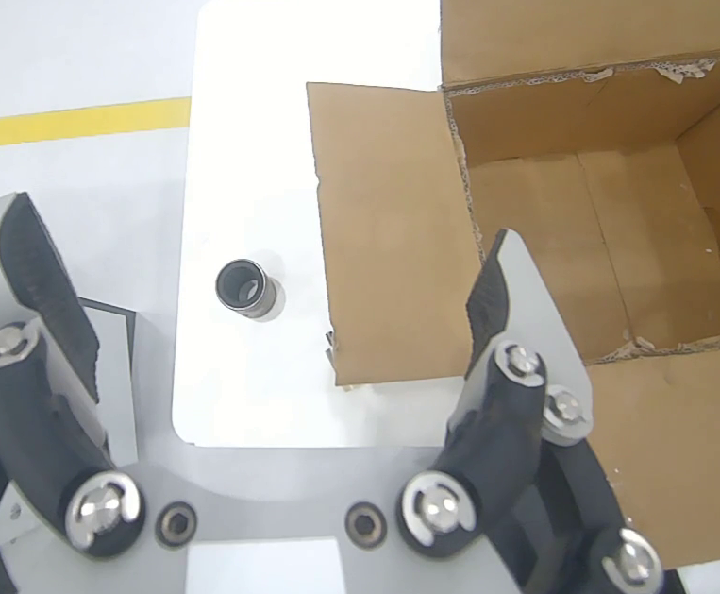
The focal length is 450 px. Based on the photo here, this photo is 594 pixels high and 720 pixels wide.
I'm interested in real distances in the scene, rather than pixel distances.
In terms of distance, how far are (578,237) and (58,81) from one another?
1458 mm

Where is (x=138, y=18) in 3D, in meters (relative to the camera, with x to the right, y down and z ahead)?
(-0.700, -0.881, 1.222)

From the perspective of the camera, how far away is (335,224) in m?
0.317

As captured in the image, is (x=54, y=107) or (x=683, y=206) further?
(x=54, y=107)

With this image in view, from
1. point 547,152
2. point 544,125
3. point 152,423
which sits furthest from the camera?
point 152,423

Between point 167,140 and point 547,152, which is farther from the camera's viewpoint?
point 167,140

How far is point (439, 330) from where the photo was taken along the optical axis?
1.082 ft

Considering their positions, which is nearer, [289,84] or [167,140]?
[289,84]

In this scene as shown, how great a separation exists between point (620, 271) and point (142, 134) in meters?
1.171

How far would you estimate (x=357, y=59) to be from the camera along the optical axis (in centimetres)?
55.5

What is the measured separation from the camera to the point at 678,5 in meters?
0.352

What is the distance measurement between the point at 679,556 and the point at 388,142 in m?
0.304

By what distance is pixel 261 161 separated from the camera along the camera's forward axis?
1.739 ft

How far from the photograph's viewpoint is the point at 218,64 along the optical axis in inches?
21.55

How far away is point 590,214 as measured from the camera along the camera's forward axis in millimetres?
529

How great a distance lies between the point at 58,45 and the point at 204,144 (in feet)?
3.855

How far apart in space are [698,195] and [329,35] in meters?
0.473

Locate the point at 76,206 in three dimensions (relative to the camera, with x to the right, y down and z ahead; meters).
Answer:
(-0.778, -0.237, 1.120)

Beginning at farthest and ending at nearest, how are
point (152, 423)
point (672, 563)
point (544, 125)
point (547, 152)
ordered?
point (152, 423), point (547, 152), point (544, 125), point (672, 563)

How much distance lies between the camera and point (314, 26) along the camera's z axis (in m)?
0.560

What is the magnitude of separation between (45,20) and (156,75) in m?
0.492

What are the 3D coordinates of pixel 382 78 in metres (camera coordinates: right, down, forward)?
(0.033, -0.277, 0.552)

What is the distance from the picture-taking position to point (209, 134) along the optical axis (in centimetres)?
53.3
